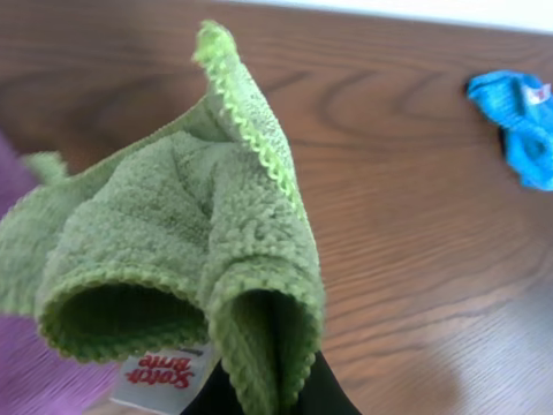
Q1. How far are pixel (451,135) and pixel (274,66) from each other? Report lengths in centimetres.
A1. roughly 23.9 centimetres

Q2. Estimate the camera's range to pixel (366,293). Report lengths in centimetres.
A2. About 34.6 centimetres.

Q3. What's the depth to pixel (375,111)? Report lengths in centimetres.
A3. Roughly 39.2 centimetres.

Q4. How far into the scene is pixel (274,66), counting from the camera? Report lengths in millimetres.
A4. I'd say 340 millimetres.

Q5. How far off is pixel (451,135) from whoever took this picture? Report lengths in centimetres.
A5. Close to 44.8 centimetres.

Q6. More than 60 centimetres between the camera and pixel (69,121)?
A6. no

